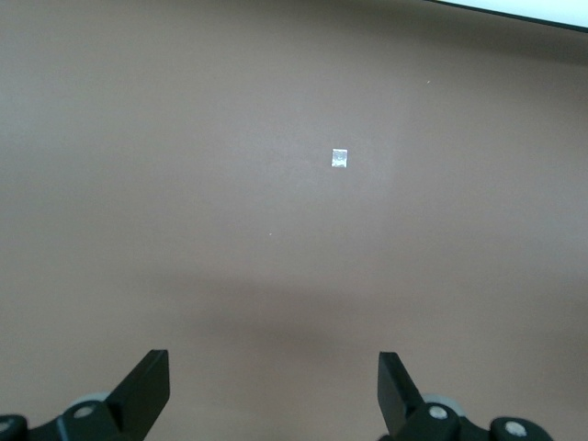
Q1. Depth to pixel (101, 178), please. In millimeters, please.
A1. Looks like 592 mm.

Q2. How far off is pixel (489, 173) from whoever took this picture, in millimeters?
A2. I'd say 598 mm.

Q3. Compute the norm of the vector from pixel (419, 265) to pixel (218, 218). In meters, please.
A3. Just about 0.350 m.

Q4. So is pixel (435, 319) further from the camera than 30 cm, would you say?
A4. Yes

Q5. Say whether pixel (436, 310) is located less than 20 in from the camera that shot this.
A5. No

